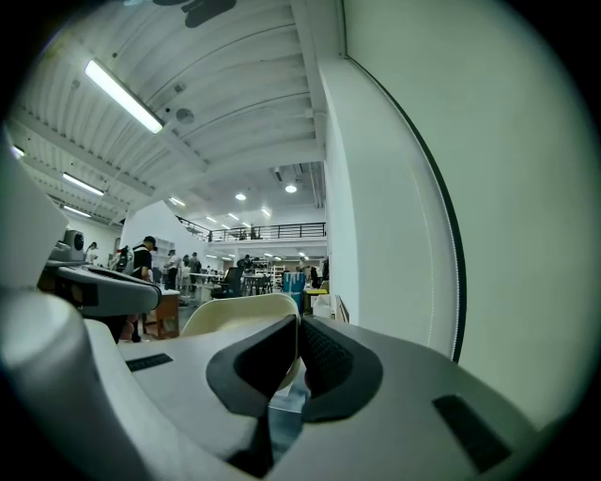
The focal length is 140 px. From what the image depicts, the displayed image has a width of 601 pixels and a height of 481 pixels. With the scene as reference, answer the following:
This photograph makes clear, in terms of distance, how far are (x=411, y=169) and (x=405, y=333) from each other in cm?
37.0

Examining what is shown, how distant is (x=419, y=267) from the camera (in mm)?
226

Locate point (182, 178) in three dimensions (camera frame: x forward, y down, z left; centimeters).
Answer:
(207.1, -121.9, 223.3)

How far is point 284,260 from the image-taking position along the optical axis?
192.82 inches

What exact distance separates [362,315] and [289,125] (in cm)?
210.3

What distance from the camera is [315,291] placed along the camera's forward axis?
2.69 meters

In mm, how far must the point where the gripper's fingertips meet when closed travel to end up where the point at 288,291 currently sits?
2967

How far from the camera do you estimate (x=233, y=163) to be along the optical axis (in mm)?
1924

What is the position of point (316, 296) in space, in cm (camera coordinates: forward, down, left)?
(254.2, 102.7, -31.7)

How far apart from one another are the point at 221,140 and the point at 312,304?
3.13 m

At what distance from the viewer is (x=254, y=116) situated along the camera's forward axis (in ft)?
4.37

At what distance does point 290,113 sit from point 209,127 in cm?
109.2

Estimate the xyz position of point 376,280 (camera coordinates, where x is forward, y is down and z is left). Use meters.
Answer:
(0.239, 0.072, -0.142)

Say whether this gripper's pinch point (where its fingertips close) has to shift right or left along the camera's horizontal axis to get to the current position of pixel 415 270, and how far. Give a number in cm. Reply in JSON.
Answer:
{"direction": "right", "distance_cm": 23.3}

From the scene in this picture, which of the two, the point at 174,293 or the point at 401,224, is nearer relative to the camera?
the point at 401,224

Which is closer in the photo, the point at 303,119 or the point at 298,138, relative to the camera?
the point at 303,119

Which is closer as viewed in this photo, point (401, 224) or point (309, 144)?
point (401, 224)

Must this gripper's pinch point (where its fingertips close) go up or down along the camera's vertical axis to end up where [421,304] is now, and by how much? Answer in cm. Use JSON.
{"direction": "down", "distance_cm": 6.9}

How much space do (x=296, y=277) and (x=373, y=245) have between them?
2782 millimetres

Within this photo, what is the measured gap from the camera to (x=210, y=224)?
4.51 meters

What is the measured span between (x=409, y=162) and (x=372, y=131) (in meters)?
0.14

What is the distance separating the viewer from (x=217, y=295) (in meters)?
2.51

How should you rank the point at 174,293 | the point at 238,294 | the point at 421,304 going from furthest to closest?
the point at 238,294, the point at 174,293, the point at 421,304

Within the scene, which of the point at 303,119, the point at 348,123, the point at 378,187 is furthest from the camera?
the point at 303,119

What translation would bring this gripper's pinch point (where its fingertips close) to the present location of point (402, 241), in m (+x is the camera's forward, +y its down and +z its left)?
(0.137, -0.053, -0.210)

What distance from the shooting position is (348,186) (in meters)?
0.30

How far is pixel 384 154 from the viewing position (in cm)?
29.2
